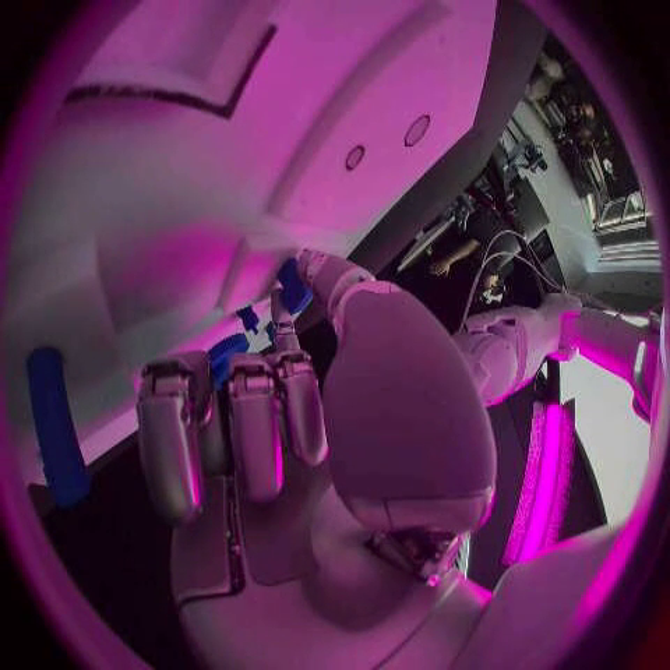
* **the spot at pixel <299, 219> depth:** 9.5 cm
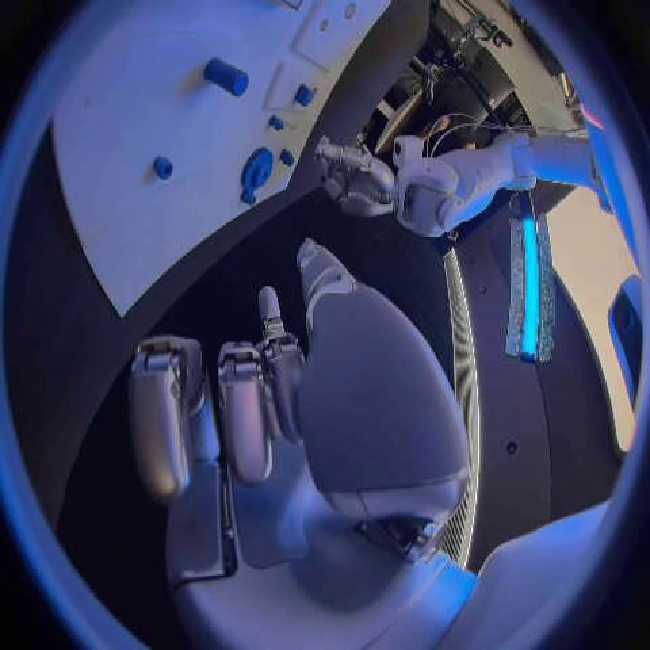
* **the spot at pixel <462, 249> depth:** 202.2 cm
